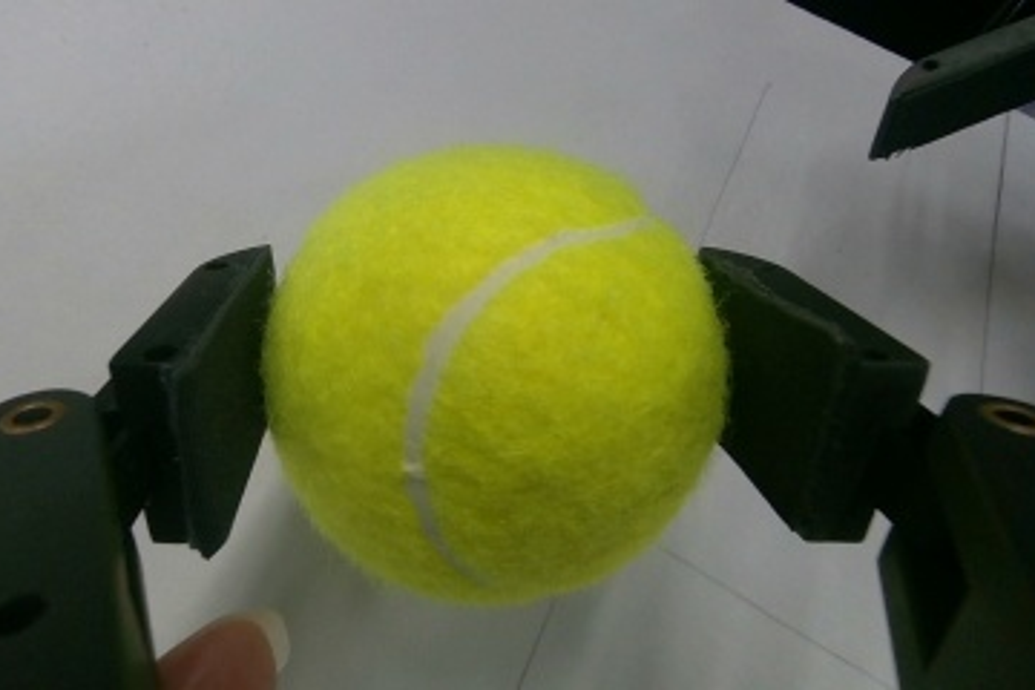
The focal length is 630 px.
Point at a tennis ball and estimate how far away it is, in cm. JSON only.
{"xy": [495, 352], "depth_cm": 7.5}
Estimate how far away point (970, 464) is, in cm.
6.3
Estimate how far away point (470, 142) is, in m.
0.191
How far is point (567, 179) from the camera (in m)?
0.088
